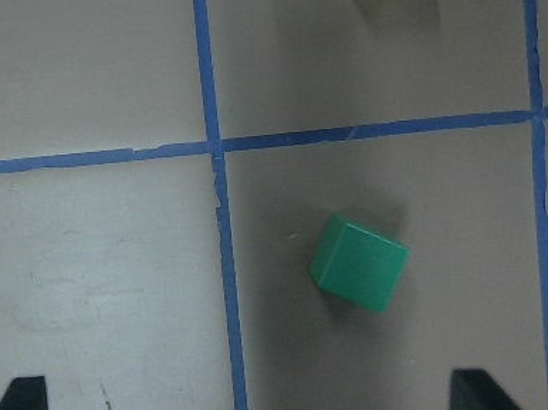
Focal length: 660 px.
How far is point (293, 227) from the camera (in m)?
0.509
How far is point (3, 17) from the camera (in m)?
0.505
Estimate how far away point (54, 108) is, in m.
0.508
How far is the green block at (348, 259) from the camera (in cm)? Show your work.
Physical span ≈ 5.8 cm
Endpoints: (319, 247), (397, 281)
Apparent span = √((397 − 319)² + (281 − 247)²) = 85 px
Depth = focal length × physical span / apparent span = 660 × 5.8 / 85 = 45.0 cm
